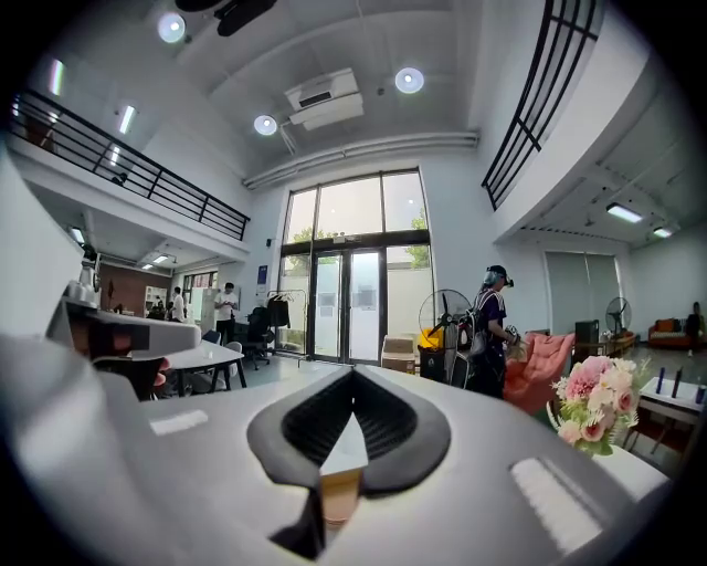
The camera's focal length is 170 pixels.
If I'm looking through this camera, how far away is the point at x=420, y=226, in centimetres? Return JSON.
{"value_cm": 328.9}
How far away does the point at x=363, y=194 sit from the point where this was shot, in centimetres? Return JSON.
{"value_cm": 379.6}
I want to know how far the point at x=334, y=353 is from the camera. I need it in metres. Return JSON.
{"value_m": 3.374}
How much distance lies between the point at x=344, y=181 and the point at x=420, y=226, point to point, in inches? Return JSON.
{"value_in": 91.0}
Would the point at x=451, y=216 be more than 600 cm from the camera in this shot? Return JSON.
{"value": false}
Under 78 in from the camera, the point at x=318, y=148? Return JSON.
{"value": false}
